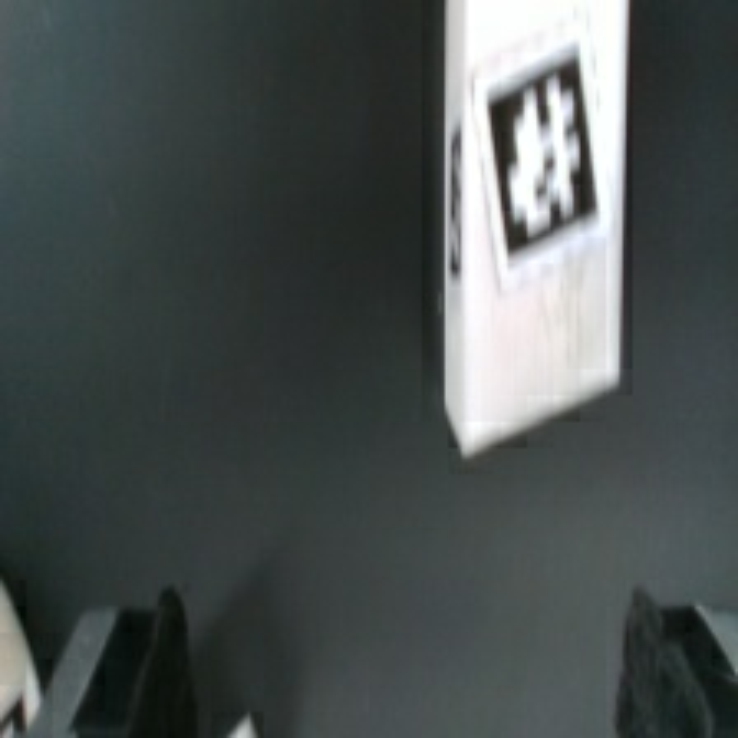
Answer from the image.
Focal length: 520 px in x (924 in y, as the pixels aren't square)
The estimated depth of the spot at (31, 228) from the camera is 15.2 cm.
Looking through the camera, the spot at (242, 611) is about 15.6 cm away.
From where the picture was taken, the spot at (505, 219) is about 13.0 cm away.
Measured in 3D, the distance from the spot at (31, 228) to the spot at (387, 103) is 10.5 cm.
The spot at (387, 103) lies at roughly 15.1 cm from the camera.
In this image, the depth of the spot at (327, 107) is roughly 15.1 cm.
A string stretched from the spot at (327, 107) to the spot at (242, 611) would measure 8.8 cm.
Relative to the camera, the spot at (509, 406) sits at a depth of 13.3 cm.
